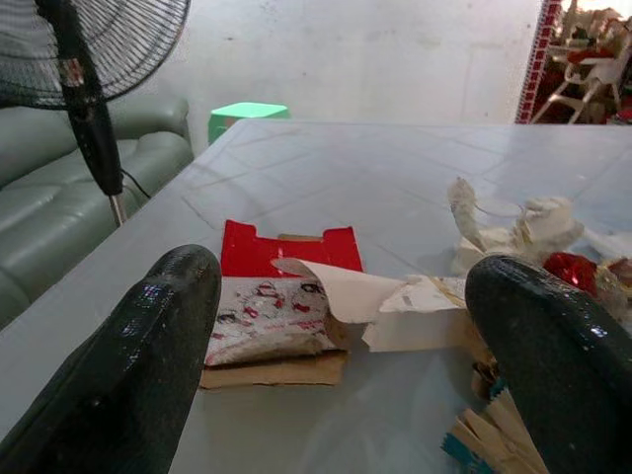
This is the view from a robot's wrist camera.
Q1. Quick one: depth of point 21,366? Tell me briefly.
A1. I'd estimate 23.6 centimetres.

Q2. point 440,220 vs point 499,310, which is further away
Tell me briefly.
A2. That's point 440,220.

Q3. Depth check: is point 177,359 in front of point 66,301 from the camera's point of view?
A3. yes

